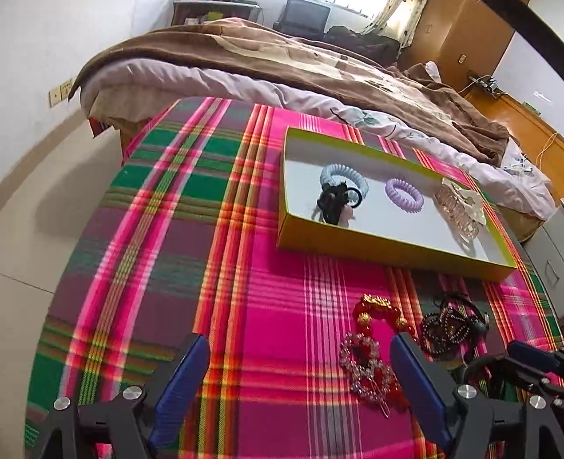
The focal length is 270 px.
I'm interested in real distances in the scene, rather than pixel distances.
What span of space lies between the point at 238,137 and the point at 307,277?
7.88 inches

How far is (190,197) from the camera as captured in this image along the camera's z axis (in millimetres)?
223

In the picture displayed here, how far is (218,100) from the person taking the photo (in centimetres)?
38.3

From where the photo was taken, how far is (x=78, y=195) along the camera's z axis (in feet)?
2.75

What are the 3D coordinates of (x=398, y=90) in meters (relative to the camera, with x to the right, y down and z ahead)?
(0.564, -0.718, 1.160)

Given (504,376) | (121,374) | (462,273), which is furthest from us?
(462,273)

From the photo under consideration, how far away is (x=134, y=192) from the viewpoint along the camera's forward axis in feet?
0.70

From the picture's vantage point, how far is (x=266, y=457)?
0.10 meters

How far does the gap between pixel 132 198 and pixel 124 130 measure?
580 millimetres

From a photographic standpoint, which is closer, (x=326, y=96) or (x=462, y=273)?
(x=462, y=273)

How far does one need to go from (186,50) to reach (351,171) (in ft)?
2.24

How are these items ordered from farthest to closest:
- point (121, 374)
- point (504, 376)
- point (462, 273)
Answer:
1. point (462, 273)
2. point (504, 376)
3. point (121, 374)

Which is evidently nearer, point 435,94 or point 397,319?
point 397,319

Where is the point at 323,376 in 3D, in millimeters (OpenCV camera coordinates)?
(24, 87, 145)

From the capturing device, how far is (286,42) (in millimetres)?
1156

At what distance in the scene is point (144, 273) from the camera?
0.16 metres

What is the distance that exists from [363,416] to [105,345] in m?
0.16

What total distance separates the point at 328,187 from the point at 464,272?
0.538ft

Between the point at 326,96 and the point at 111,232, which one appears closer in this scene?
the point at 111,232

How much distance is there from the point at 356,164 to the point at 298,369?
0.25m

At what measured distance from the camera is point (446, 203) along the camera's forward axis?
0.30m

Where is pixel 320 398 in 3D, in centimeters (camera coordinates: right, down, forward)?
(2.1, 9.7, 13.4)

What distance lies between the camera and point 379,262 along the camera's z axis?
0.720ft
